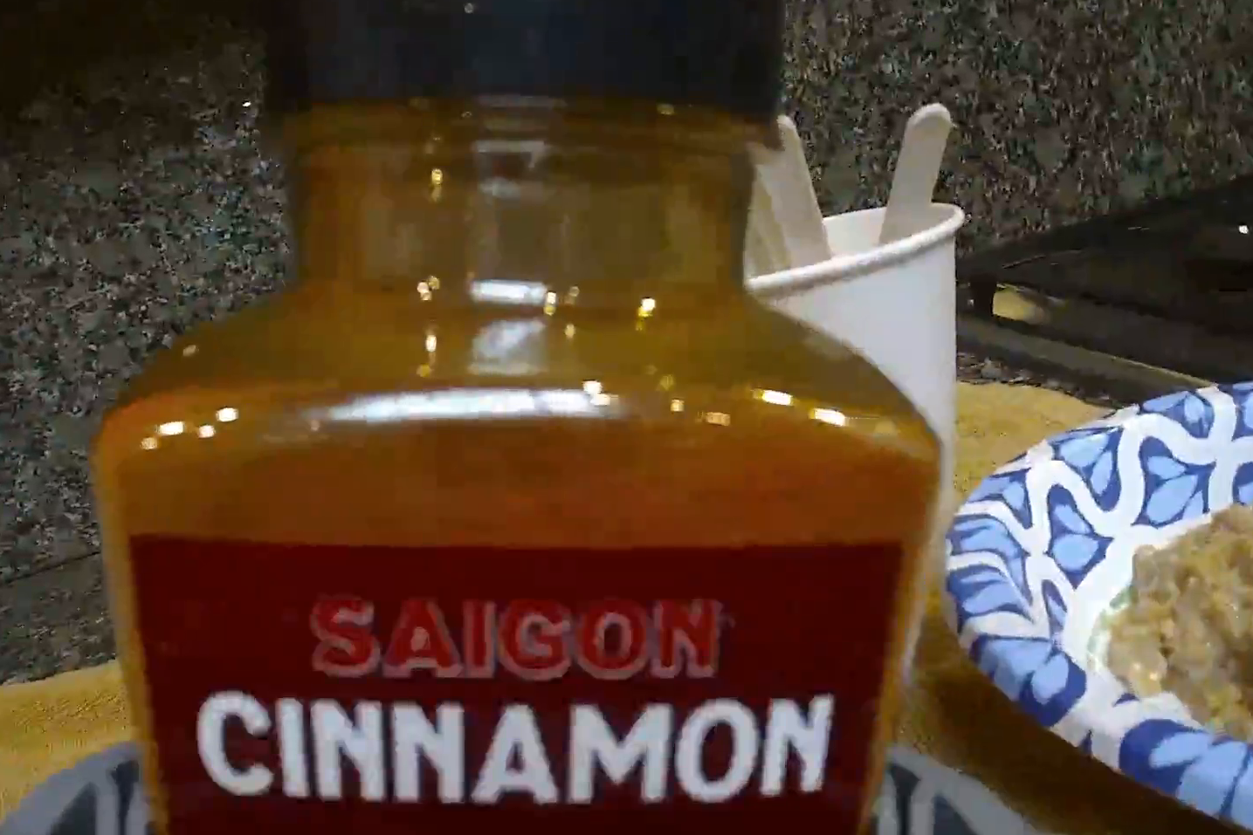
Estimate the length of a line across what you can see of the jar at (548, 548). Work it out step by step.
Actual size ≈ 7.1 cm
Opposite edges: (111, 592), (933, 510)
Size in pixels = sqrt((933 - 111)^2 + (592 - 510)^2) = 826 px
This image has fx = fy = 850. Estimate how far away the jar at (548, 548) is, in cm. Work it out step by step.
Distance from the camera = focal length * actual size / size in pixels = 850 * 7.1 / 826 = 7.3 cm
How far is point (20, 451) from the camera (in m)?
0.561
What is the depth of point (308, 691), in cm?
7.2
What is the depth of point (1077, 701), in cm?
13.1
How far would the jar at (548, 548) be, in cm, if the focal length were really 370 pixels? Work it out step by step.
Distance from the camera = focal length * actual size / size in pixels = 370 * 7.1 / 826 = 3.2 cm
